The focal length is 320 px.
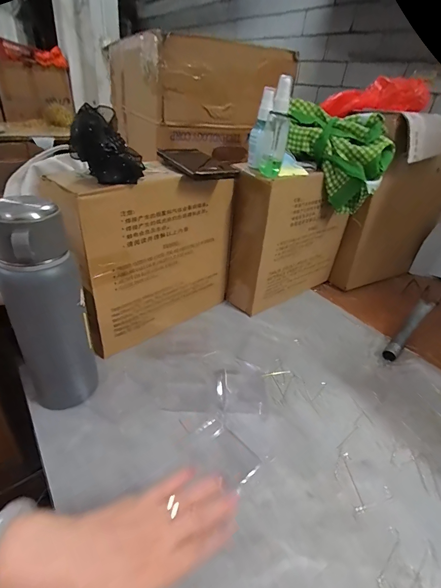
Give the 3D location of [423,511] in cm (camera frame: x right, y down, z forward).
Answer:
(23.3, 25.0, 36.5)

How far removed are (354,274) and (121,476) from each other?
2.137ft

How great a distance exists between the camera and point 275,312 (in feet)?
2.222

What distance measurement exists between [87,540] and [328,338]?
0.500m

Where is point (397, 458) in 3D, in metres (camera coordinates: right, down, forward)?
(0.232, 0.216, 0.416)

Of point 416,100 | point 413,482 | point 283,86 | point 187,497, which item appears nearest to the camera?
point 187,497

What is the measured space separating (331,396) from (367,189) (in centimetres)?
36.4

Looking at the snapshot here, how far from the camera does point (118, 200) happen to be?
417mm

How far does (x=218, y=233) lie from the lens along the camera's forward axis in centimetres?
58.5

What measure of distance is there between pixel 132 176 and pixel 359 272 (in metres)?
0.590

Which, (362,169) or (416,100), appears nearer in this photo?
(362,169)

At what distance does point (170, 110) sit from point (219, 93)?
0.423 ft

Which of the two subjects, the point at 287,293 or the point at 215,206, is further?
the point at 287,293

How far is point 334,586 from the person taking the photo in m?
0.302

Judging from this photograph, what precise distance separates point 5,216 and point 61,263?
0.220ft

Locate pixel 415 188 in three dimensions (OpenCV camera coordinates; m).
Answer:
(0.446, -0.240, 0.725)

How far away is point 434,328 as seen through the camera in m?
0.682

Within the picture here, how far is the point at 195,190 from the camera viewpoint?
1.658ft

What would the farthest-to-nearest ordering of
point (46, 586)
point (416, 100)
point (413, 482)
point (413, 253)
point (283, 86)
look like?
1. point (413, 253)
2. point (416, 100)
3. point (283, 86)
4. point (413, 482)
5. point (46, 586)

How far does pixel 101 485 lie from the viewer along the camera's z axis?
370 millimetres

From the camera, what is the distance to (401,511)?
1.185 ft

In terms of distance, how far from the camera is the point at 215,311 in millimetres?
649
